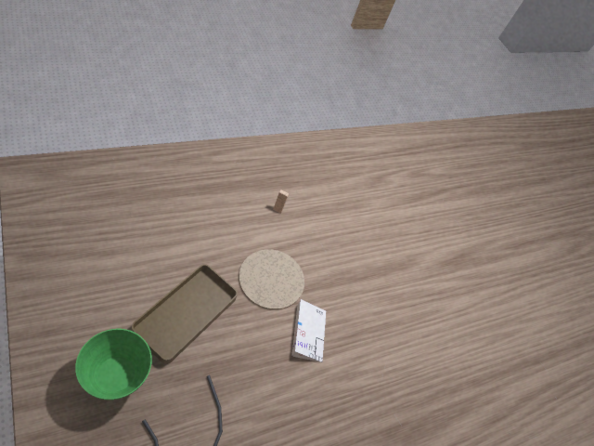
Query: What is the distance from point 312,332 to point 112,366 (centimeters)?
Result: 28
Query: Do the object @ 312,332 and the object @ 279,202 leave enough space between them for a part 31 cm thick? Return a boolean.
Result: False
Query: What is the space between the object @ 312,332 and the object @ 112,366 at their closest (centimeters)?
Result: 20
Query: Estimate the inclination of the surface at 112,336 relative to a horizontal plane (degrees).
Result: 72
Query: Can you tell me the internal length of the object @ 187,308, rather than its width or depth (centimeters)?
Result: 14
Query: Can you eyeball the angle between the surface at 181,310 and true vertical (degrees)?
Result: 90
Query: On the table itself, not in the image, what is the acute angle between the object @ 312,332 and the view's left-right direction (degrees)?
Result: 84
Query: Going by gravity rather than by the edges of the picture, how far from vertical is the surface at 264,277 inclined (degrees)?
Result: 90
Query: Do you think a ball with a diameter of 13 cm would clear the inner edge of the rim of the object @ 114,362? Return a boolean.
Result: False
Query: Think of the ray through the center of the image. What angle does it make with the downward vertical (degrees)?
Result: 38
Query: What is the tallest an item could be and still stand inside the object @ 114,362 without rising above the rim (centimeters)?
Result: 4
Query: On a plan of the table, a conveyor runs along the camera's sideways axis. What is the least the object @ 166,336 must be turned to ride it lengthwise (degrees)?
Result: 52
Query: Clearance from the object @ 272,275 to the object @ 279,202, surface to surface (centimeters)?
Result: 8
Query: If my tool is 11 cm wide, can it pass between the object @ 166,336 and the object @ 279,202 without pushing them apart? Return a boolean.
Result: True
